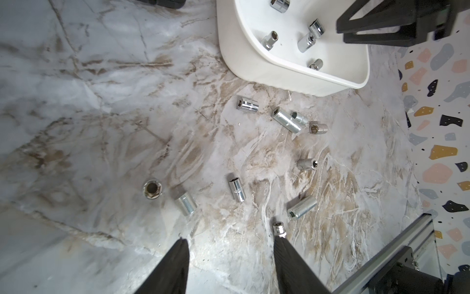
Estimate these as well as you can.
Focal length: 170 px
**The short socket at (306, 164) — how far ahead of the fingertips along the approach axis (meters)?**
0.149 m.

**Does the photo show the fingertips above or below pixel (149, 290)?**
The fingertips appear above pixel (149, 290) in the photo.

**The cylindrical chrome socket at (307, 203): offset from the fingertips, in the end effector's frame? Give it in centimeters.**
It's 10.9 cm to the right, 8.2 cm down and 12.1 cm forward.

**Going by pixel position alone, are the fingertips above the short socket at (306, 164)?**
No.

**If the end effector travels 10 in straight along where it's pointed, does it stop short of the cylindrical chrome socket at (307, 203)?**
No

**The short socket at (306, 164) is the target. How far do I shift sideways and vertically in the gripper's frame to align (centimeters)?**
Aligning the claw with the short socket at (306, 164) in the tool frame takes 10.9 cm to the right and 3.7 cm down.

